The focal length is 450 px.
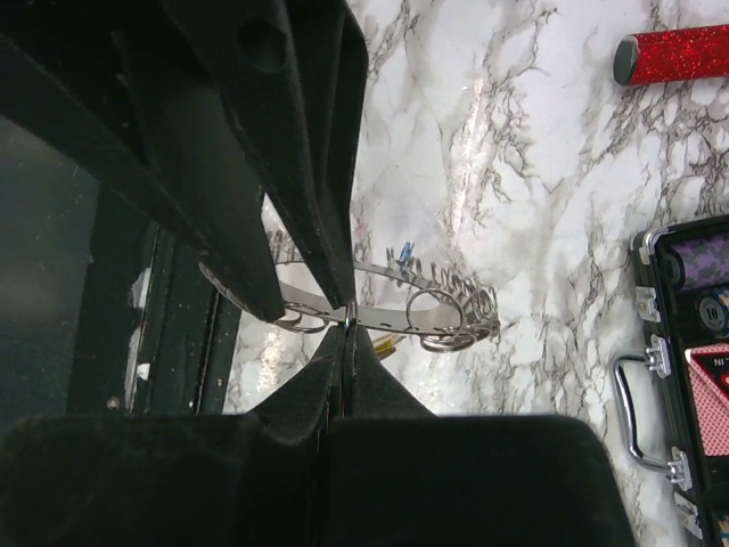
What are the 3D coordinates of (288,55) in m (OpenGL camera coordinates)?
(-0.014, 0.039, -0.079)

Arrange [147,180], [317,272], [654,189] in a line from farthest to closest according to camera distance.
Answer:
1. [654,189]
2. [317,272]
3. [147,180]

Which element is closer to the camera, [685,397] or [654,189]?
[685,397]

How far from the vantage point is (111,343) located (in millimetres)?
421

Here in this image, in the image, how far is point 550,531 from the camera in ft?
0.096

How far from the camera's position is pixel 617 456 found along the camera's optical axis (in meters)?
0.397

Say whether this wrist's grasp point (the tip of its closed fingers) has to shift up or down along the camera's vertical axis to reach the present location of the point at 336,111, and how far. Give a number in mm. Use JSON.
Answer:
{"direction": "up", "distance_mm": 68}

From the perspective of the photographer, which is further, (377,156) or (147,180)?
(377,156)

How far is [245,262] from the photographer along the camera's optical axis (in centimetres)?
12.4

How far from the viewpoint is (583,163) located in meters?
0.389

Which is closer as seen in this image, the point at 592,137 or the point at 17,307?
the point at 592,137

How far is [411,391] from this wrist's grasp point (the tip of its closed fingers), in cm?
27.5

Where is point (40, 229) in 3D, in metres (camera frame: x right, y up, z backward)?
(-0.311, 0.044, -0.421)

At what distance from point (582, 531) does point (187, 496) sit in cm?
2.6

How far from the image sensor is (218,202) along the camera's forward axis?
0.115 m

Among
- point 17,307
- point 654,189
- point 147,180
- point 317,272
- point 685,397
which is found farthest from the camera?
point 17,307

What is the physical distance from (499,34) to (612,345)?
292 millimetres

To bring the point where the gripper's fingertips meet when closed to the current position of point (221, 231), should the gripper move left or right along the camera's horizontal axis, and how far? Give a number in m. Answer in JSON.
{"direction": "left", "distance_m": 0.031}

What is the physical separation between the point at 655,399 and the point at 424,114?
12.79 inches

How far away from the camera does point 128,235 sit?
41.5cm

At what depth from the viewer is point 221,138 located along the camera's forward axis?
0.123 meters

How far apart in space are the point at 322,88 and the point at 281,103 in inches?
1.21

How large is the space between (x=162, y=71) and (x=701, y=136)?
1.458ft

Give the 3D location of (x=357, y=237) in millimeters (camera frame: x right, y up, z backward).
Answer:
(-9, 35, -404)

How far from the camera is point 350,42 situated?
126 millimetres

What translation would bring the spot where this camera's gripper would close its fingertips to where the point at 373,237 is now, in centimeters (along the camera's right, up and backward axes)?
(1.1, 5.4, -25.4)

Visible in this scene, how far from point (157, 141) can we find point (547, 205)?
0.362 meters
